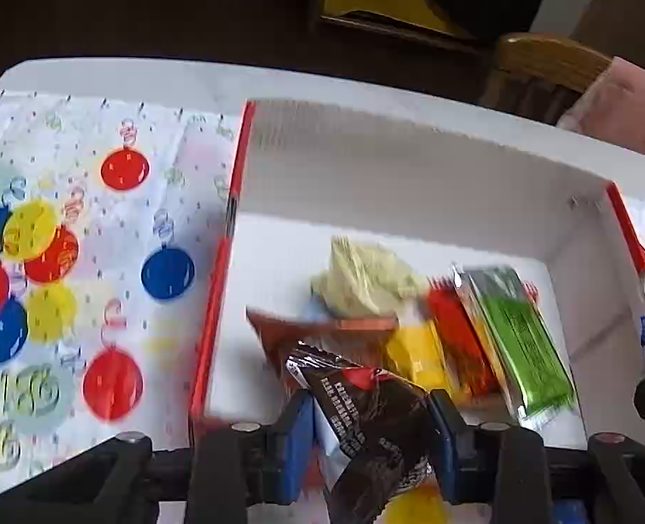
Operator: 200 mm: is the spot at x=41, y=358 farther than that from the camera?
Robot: Yes.
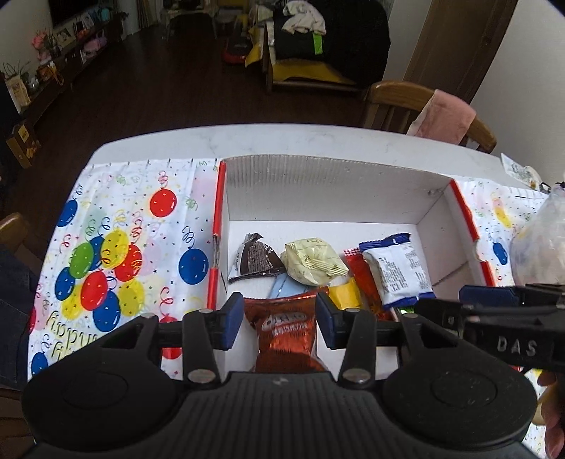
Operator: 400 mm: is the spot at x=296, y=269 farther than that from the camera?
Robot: No.
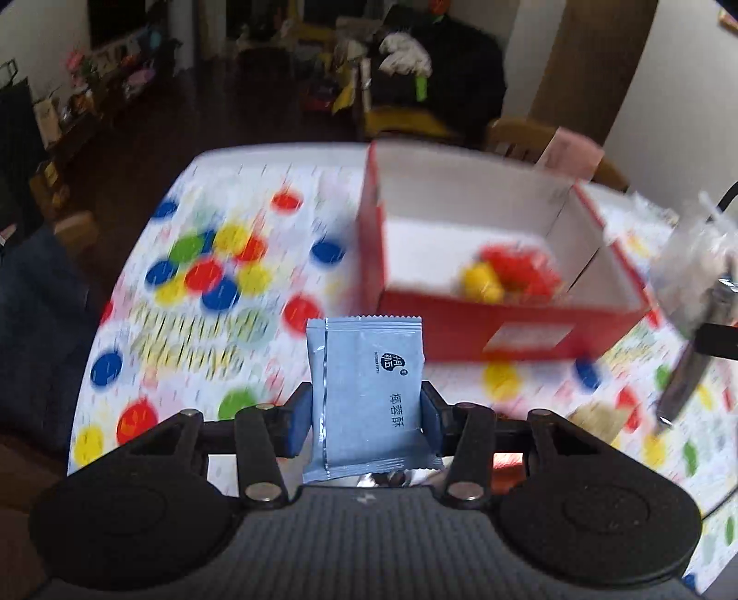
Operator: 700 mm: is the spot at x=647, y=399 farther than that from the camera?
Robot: No.
